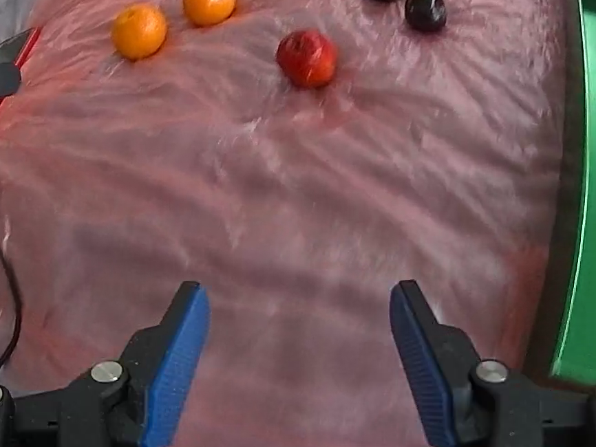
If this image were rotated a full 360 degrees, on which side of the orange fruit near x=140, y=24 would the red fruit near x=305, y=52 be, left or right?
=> right
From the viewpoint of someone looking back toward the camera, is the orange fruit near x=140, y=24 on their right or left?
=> right
